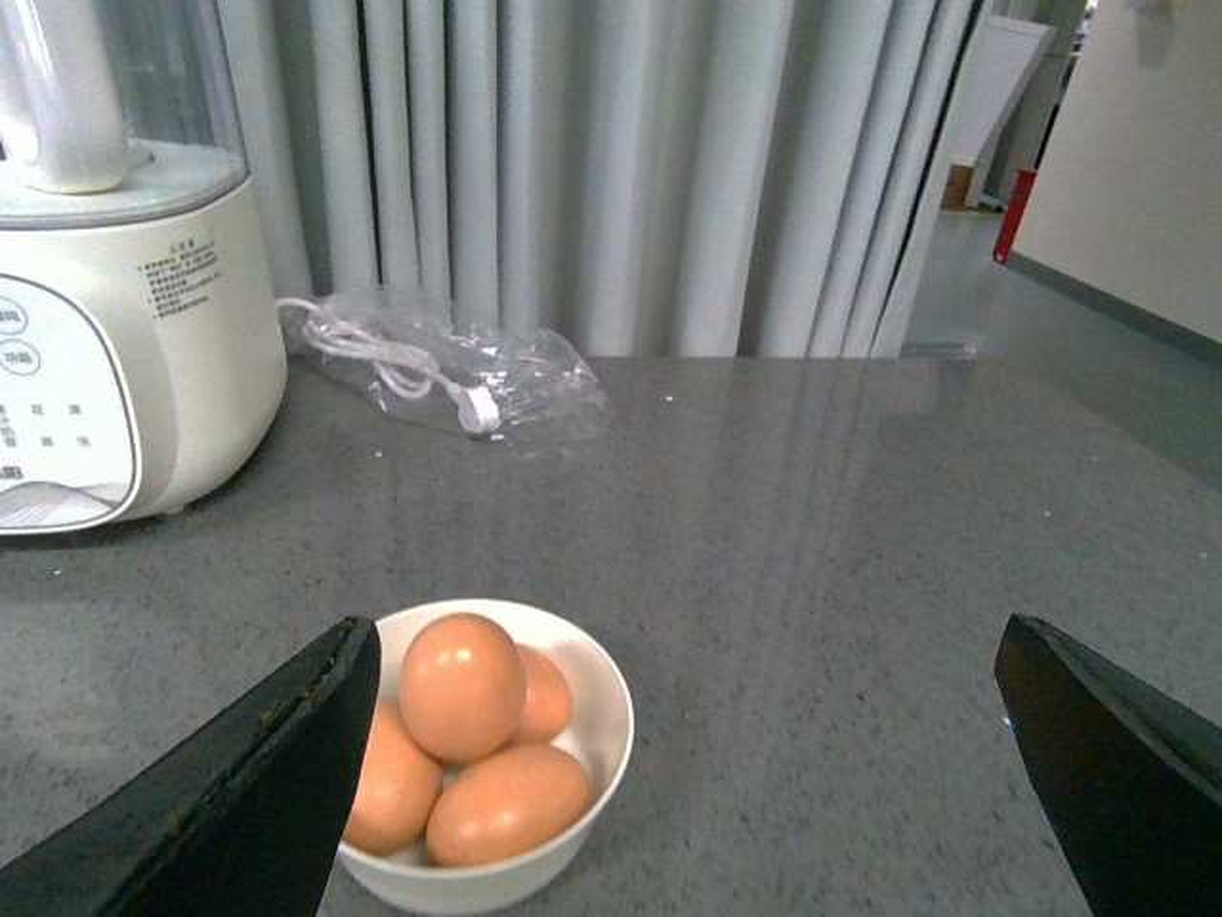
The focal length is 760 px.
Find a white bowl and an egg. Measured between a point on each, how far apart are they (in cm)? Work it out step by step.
White bowl: pixel (600, 730), depth: about 28.3 cm
Egg: pixel (524, 793), depth: about 24.5 cm
Offset in the image plane: about 2.5 cm
Depth offset = 28.3 - 24.5 = 3.8 cm
Total distance = sqrt(offset in the image plane^2 + depth offset^2) = sqrt(2.5^2 + 3.8^2) = 4.5 cm
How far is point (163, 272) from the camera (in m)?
0.353
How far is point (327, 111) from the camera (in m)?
0.537
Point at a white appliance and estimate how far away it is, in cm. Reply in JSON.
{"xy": [142, 348], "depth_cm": 35.2}
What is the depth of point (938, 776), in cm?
31.7
